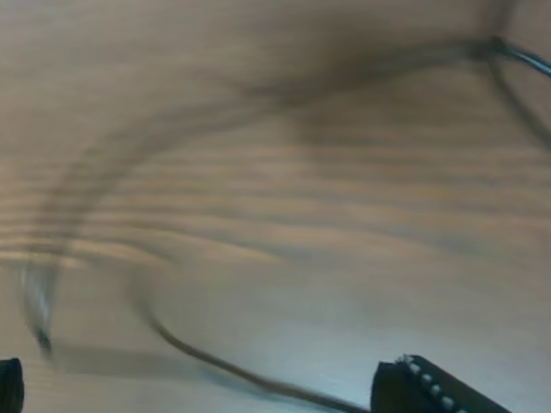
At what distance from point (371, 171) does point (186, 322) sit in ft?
0.474

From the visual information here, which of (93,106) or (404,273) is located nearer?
(404,273)

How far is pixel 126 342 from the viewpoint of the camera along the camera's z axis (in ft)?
1.026

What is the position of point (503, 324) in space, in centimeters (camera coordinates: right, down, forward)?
(11.4, 6.0, 26.9)

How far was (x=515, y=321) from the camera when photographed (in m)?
0.267

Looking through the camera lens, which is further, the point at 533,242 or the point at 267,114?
the point at 267,114

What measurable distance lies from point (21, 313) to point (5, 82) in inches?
7.16

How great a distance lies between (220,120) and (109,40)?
4.32 inches

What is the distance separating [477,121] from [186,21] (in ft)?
0.630

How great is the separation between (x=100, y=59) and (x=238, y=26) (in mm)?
105

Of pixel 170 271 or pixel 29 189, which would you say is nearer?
pixel 170 271

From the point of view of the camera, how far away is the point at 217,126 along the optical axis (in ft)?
1.039

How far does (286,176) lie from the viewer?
0.992 ft

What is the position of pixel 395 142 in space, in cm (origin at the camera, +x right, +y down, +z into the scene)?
(6.6, -3.6, 29.1)

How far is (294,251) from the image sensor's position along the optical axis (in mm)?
296

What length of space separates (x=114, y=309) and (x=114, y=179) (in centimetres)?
8.9

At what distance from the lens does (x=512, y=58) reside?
284 millimetres

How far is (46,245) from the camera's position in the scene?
33.5cm

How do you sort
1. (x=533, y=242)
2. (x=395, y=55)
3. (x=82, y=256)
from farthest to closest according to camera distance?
(x=82, y=256) → (x=395, y=55) → (x=533, y=242)

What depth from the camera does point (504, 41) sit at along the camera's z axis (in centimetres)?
28.5

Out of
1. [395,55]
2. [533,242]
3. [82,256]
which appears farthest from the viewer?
[82,256]

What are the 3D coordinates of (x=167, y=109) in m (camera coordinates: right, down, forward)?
(-0.074, -0.065, 0.326)

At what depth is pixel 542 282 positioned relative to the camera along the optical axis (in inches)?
10.53
